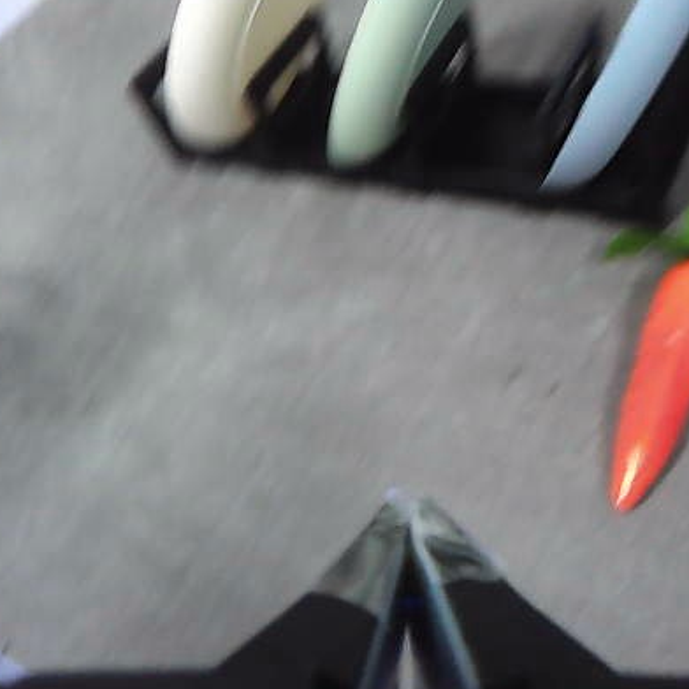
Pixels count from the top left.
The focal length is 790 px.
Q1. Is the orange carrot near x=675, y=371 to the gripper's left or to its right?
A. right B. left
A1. A

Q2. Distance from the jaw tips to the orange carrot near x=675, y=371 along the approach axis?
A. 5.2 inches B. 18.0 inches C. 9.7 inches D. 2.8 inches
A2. C

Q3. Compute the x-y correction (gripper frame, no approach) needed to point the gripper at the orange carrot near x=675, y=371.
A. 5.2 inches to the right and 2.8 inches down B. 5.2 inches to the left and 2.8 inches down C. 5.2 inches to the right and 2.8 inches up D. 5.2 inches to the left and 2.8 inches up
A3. A

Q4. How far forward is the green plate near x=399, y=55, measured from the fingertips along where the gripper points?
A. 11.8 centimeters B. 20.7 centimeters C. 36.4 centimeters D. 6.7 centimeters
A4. C

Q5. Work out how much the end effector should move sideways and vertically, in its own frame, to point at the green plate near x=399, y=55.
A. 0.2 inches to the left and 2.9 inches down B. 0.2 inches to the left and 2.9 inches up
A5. B

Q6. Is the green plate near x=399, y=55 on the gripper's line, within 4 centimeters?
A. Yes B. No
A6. B

